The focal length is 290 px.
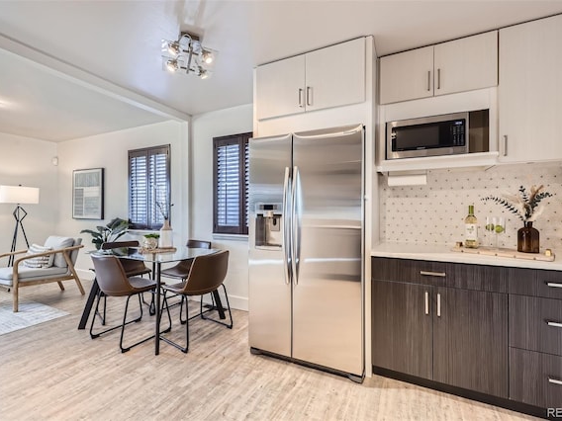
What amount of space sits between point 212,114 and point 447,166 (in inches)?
119

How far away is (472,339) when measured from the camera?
1.86m

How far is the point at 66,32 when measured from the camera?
2.27m

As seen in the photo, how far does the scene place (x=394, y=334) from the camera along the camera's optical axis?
2098 millimetres

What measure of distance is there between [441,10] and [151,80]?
2.69 meters

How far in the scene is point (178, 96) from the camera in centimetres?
349

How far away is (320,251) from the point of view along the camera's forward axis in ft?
7.37

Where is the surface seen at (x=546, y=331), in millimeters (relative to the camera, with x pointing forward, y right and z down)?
(1673, 1600, 729)

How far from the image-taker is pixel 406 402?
6.19 feet

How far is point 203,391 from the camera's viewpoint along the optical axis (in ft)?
6.80

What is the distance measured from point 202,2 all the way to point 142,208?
3456mm

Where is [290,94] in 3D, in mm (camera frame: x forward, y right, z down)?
(2510, 86, -1004)

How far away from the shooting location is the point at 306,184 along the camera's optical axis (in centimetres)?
229

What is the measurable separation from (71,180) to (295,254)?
5347mm

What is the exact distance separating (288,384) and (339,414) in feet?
1.49

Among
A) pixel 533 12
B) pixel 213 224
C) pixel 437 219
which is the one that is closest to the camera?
pixel 533 12

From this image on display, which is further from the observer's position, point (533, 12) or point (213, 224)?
point (213, 224)

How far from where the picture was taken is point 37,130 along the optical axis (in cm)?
512

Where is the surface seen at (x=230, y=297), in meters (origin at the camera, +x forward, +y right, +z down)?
(3.83, -0.66, 1.14)

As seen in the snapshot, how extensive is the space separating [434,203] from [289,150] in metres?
1.35

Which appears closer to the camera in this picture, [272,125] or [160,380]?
[160,380]

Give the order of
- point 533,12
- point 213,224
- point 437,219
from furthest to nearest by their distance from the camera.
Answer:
point 213,224 → point 437,219 → point 533,12
